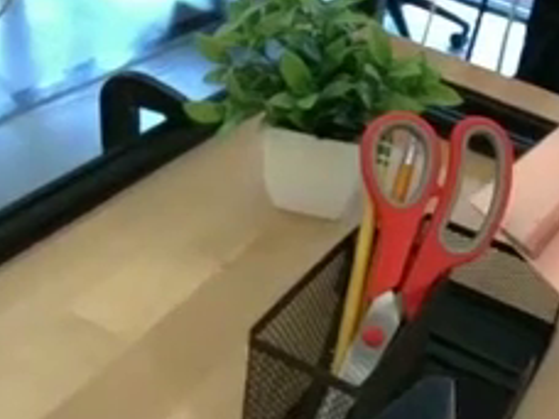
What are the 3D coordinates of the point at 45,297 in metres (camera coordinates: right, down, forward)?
(-0.128, 0.051, 0.487)

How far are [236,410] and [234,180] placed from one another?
22.0 centimetres

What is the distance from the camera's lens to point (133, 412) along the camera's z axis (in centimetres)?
42.0

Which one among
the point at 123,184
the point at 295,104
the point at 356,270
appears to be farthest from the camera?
the point at 123,184

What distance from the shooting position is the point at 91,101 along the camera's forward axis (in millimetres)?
2622

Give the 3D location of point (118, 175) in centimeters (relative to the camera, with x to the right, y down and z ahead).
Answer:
(-10.3, -2.2, 57.8)

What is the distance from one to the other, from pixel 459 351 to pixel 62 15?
2846mm

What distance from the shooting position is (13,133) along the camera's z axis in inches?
95.10

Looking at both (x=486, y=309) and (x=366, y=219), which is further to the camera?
(x=486, y=309)

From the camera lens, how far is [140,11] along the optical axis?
3.223 metres

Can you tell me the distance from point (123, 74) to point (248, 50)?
0.533 feet

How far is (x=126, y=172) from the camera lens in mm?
583

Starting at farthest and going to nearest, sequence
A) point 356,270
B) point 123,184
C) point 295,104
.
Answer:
point 123,184 > point 295,104 > point 356,270

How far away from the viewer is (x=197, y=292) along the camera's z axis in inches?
19.68

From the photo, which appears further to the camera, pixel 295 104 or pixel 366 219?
pixel 295 104

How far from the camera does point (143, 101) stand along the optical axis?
641mm

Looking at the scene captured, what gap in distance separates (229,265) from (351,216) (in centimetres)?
10.4

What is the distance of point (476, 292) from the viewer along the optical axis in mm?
502

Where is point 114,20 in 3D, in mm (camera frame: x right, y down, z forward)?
(-560, -664, 3106)

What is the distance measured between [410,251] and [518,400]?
131mm

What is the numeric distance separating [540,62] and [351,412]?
726 millimetres

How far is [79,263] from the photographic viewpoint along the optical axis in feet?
1.689
